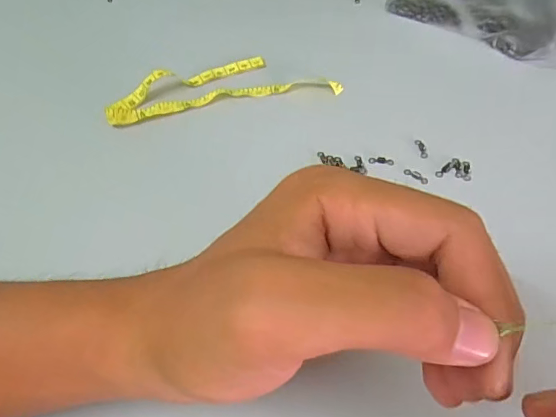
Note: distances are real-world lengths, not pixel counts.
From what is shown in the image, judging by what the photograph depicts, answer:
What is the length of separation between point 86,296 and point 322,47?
1.611 ft

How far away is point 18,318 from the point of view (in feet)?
0.50

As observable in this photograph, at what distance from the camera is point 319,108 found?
59.8 cm

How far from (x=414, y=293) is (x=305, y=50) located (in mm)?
509

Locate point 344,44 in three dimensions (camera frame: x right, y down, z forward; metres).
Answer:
(0.082, -0.205, 0.573)

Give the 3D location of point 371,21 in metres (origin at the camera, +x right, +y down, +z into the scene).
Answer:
(0.114, -0.230, 0.569)

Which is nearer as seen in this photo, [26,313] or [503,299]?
[503,299]

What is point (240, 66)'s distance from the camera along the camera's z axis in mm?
337

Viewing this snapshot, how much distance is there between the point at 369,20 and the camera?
567 millimetres

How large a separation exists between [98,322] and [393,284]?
0.10 metres

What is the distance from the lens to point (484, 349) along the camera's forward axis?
0.12 m

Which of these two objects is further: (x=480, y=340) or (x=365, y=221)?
(x=365, y=221)

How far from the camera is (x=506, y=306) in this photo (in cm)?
13.1

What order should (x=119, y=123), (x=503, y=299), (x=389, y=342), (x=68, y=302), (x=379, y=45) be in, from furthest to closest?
(x=379, y=45) → (x=119, y=123) → (x=68, y=302) → (x=503, y=299) → (x=389, y=342)

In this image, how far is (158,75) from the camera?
310 mm

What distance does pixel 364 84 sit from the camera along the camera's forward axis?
0.60m

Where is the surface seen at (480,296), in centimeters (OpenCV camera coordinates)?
(5.6, 2.4, 13.1)

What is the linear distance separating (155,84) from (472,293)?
25.2cm

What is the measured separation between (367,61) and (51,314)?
0.53m

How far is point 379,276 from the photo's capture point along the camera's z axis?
4.36 inches

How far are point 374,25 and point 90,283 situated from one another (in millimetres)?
515

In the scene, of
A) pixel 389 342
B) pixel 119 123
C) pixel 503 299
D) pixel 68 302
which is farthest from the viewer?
pixel 119 123
